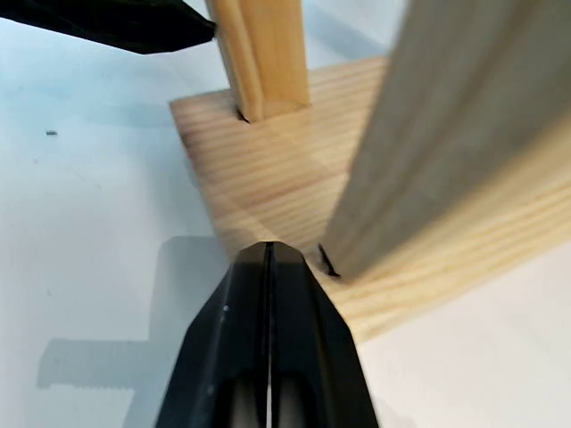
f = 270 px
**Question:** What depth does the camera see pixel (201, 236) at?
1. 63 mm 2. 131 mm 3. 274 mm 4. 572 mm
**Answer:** 2. 131 mm

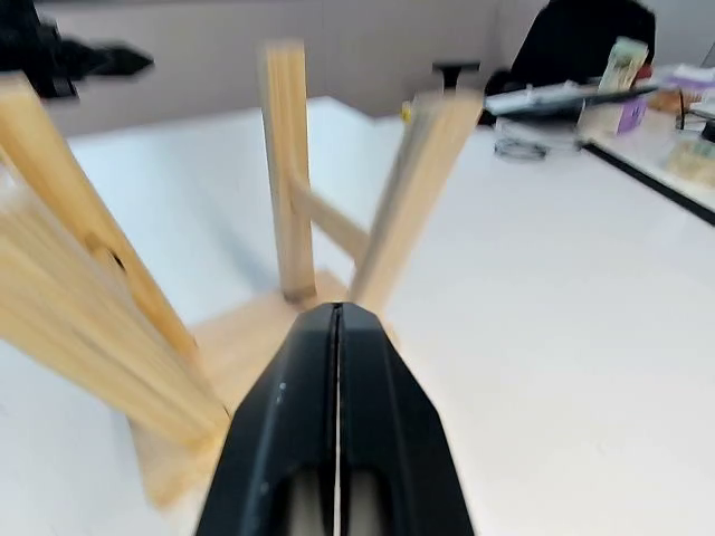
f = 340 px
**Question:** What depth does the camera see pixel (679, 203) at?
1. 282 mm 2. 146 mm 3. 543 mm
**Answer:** 3. 543 mm

